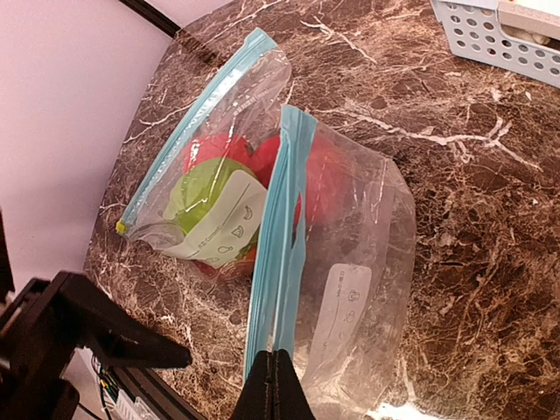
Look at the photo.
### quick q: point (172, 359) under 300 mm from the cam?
yes

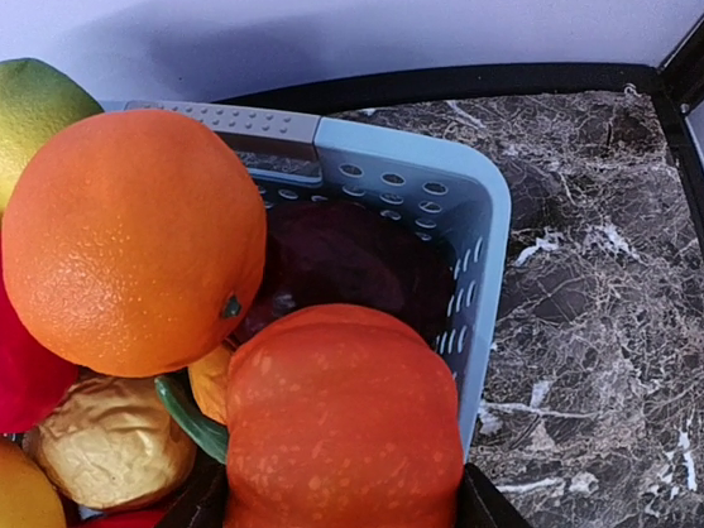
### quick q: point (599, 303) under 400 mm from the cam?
yes

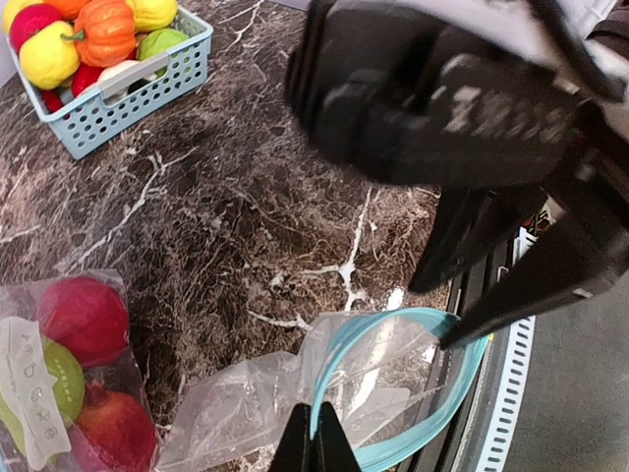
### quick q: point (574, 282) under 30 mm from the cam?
no

